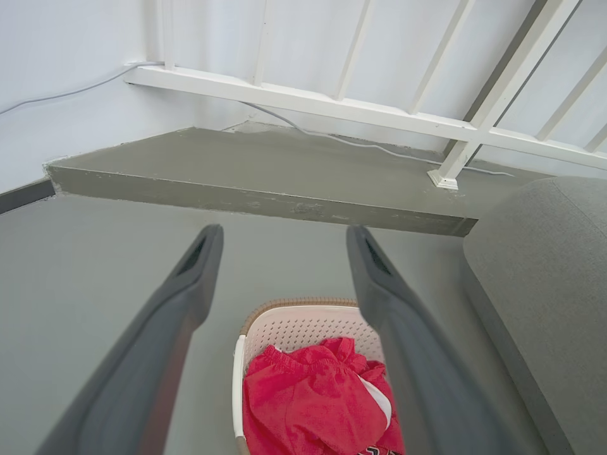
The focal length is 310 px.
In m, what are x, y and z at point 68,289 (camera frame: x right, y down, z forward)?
(-0.419, 0.112, 0.509)

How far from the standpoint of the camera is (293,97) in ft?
2.27

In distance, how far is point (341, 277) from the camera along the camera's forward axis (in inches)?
27.24

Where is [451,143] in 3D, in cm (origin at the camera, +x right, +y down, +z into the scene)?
(46.9, -26.8, 101.6)

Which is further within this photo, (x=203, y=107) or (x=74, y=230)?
(x=203, y=107)

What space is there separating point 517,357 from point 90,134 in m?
0.94

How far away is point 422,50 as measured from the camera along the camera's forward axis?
0.75 m

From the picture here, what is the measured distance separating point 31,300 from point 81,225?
180 millimetres

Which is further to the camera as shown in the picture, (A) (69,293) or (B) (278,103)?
(B) (278,103)

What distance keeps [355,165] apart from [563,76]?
639mm

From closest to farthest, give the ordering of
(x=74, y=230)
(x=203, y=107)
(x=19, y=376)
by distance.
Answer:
(x=19, y=376)
(x=74, y=230)
(x=203, y=107)

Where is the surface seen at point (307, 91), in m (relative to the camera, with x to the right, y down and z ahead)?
(0.009, -0.317, 0.713)

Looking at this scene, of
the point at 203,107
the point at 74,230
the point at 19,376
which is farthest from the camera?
the point at 203,107

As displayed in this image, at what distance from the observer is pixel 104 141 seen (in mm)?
658

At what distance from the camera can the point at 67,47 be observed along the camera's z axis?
0.49m

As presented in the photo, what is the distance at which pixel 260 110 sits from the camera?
2.955 feet

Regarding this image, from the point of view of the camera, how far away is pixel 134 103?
2.163ft

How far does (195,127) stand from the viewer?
83.7 cm

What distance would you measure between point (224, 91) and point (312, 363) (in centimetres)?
57.3

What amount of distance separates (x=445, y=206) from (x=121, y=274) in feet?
2.63

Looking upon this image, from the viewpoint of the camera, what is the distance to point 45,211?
600mm

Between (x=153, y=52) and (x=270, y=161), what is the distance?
363 millimetres

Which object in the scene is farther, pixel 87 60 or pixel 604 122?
pixel 604 122
